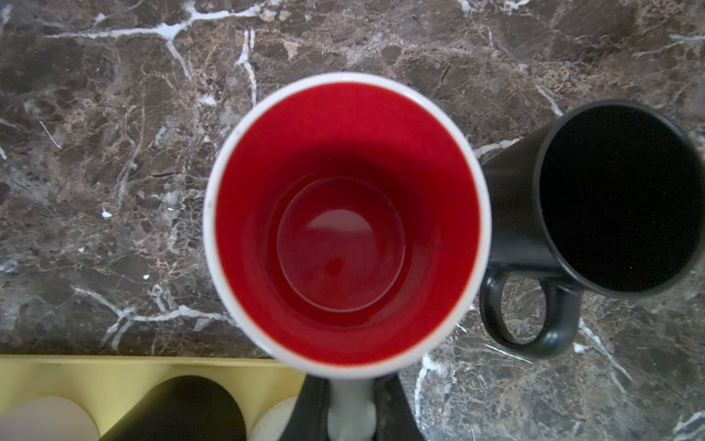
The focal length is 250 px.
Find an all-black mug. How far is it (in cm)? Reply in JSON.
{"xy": [596, 187], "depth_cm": 14.9}
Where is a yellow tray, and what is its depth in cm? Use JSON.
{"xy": [104, 383], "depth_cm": 18.2}
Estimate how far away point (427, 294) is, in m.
0.09
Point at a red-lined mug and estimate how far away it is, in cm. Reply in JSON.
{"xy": [358, 251], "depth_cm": 13.0}
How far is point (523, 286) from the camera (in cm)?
19.9
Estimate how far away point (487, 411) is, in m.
0.19
